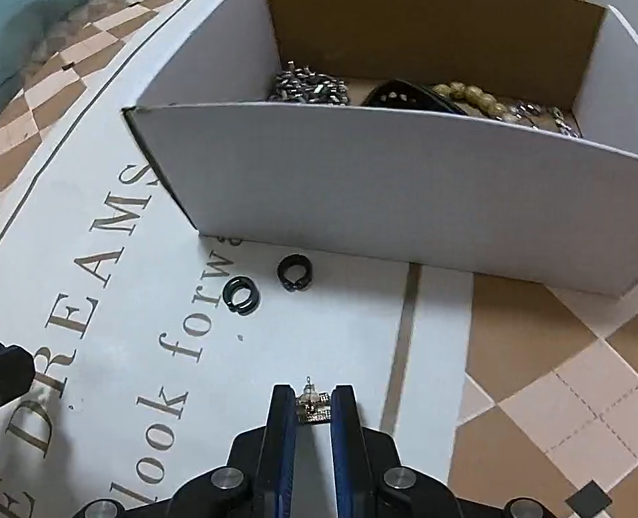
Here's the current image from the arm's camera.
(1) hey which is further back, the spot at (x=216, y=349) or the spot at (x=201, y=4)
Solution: The spot at (x=201, y=4).
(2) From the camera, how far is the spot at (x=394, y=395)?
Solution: About 12.7 centimeters.
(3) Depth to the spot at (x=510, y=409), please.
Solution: About 11.9 centimeters.
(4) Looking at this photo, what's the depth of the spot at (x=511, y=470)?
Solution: About 10.9 centimeters.
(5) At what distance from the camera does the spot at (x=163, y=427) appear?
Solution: About 12.8 centimeters.
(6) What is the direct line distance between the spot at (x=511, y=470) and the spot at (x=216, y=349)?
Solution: About 11.0 centimeters.
